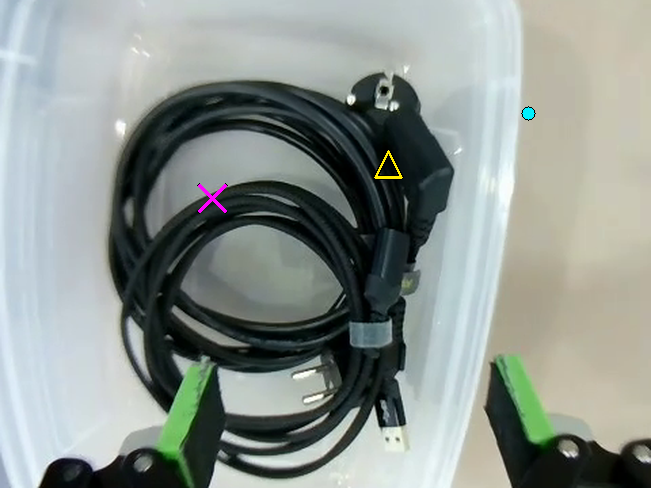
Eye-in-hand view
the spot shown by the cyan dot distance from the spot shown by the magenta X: 0.183 meters
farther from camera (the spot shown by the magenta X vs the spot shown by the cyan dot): the spot shown by the cyan dot
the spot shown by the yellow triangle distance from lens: 0.210 meters
